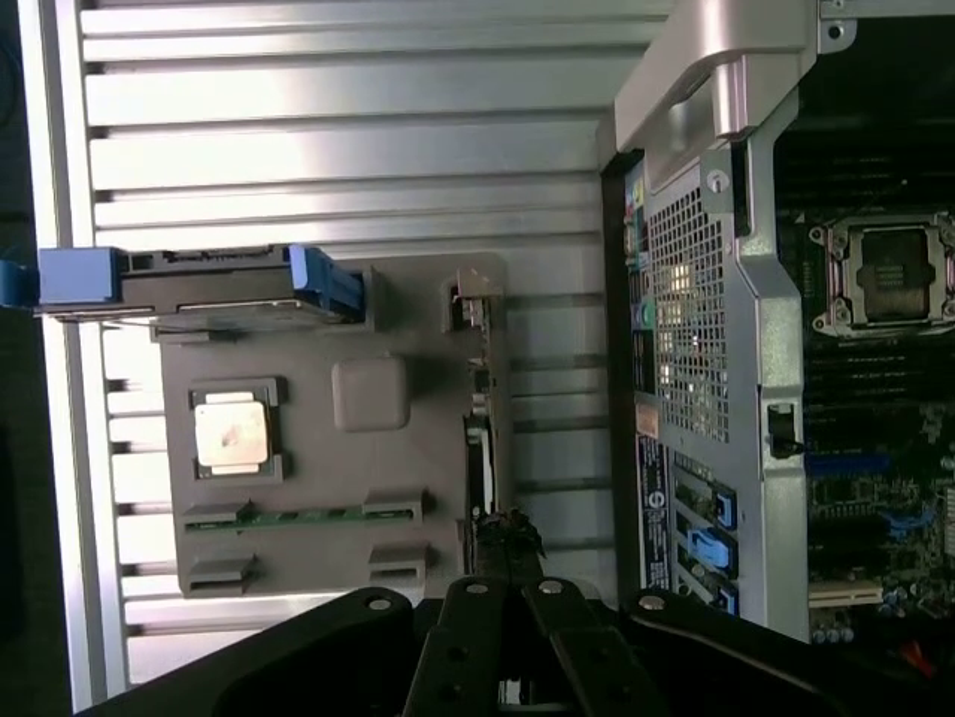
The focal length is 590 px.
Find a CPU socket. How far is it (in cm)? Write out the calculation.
Pixel: (890, 269)
Edges: (881, 217), (885, 337)
Apparent size = √((885 − 881)² + (337 − 217)²) = 120 px
Actual size ≈ 7.4 cm
Distance from the camera = focal length × actual size ÷ apparent size = 590 × 7.4 ÷ 120 = 36.4 cm
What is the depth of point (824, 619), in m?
0.369
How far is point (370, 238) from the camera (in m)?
0.376
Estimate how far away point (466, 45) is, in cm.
37.3
